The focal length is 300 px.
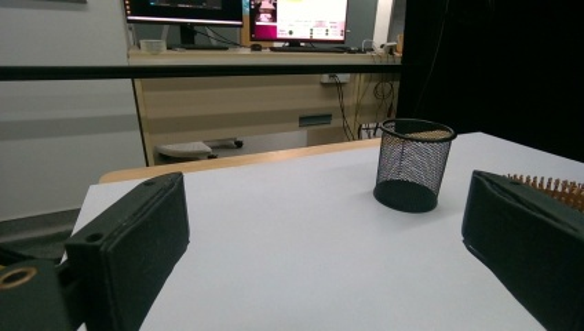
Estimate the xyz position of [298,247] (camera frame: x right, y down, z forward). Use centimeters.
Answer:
(0.6, 8.3, 30.3)

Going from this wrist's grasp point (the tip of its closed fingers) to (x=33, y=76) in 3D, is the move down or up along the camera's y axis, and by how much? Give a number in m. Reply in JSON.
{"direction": "up", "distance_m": 0.272}

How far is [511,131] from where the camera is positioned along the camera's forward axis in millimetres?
1377

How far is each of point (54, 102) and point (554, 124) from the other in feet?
6.588

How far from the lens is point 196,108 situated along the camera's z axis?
144.4 centimetres

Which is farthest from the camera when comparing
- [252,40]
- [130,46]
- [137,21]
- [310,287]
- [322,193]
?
[252,40]

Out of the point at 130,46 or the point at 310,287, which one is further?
the point at 130,46

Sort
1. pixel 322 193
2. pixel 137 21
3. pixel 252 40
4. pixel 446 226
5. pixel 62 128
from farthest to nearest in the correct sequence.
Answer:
pixel 252 40, pixel 137 21, pixel 62 128, pixel 322 193, pixel 446 226

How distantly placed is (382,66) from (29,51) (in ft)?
4.642

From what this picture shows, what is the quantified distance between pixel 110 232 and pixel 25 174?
156.5cm

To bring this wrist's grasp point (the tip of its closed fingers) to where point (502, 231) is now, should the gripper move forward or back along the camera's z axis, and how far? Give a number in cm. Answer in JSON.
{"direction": "back", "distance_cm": 3.5}

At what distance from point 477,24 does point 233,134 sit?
1305 millimetres

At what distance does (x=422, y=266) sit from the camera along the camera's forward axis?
28.2 centimetres

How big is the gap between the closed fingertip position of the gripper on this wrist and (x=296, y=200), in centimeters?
28.1

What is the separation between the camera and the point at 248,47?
69.86 inches

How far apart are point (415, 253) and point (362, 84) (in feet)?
5.240

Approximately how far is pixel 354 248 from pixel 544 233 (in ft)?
0.813

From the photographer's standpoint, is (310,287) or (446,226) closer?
(310,287)

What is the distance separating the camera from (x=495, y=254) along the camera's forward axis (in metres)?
0.081

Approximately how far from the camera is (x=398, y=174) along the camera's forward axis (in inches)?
14.20

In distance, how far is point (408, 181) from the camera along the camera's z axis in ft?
1.177

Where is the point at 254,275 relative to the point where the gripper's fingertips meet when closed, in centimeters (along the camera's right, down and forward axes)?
(-4.4, 9.0, 15.3)

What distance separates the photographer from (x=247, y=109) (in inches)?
60.99

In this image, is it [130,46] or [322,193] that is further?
[130,46]

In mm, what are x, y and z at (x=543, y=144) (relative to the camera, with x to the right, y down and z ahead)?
(1069, -91, 1263)

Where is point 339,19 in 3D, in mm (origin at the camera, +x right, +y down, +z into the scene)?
(296, -915, 1876)

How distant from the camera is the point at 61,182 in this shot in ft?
4.193
